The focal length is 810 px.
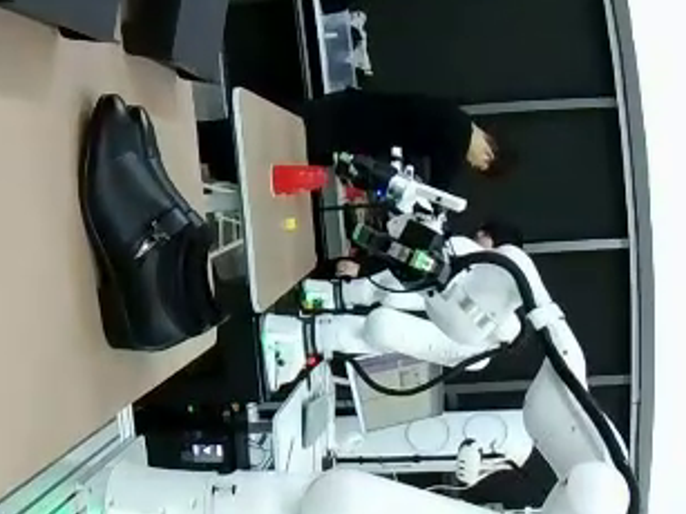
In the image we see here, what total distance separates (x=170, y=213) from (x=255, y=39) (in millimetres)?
3572

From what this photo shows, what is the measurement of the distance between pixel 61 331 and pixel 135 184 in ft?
0.585

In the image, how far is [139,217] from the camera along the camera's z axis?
0.799 meters

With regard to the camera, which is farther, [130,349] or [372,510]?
[372,510]

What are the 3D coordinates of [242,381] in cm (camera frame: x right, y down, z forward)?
(-25.5, 31.8, 205.3)

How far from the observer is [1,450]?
57.9 cm

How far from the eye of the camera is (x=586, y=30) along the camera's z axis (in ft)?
12.469

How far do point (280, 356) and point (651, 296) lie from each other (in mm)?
2303

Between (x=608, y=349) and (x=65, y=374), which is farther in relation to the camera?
(x=608, y=349)

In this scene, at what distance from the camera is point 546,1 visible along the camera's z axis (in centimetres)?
381.7

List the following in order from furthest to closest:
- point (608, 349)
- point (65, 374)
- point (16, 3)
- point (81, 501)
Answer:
point (608, 349)
point (81, 501)
point (65, 374)
point (16, 3)

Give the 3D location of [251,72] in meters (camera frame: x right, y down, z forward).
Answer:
(-0.465, -0.984, 4.226)

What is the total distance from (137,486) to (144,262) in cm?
43.0

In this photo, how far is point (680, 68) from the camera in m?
3.572

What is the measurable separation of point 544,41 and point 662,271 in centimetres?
123.4

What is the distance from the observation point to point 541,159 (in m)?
3.924

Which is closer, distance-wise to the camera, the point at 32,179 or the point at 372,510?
the point at 32,179

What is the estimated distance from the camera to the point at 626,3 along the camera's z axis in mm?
3573

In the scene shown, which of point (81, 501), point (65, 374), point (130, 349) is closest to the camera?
point (65, 374)

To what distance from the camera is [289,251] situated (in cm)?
243.2

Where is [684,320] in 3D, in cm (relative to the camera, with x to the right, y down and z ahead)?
(166.7, 27.2, 370.0)

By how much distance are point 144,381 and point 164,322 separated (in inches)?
5.74

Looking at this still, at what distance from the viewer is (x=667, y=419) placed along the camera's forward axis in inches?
147.74
